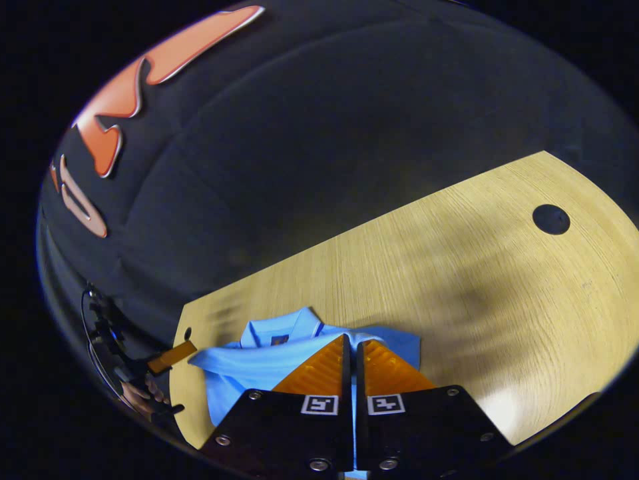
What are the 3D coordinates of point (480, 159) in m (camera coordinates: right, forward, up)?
(0.217, 0.214, 0.130)

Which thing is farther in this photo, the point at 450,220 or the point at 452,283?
the point at 450,220

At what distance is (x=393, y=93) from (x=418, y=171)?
0.122m

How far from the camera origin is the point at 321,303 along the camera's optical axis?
0.272 metres

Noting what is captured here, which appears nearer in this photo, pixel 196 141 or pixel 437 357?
pixel 437 357

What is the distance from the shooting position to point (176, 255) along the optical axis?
0.381 meters

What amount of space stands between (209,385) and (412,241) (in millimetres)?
450

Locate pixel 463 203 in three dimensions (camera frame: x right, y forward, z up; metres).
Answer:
(0.186, 0.231, 0.056)

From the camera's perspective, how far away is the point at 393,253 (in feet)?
0.838

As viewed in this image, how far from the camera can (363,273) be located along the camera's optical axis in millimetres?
264

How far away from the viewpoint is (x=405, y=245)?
25.2cm

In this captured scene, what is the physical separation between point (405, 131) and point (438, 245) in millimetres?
154

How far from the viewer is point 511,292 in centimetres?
12.9

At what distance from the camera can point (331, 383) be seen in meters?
0.079

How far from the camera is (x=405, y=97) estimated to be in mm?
162

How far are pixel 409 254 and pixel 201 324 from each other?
520 mm

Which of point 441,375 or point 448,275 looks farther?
point 448,275

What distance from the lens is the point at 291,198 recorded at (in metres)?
0.281

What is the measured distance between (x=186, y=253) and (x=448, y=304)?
44.9cm

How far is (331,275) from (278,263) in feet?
0.468

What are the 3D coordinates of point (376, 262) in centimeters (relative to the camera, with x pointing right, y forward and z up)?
(7.2, 26.3, -3.2)

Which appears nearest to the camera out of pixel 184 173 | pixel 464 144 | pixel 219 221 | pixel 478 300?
pixel 478 300

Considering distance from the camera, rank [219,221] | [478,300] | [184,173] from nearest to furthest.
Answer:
[478,300]
[184,173]
[219,221]
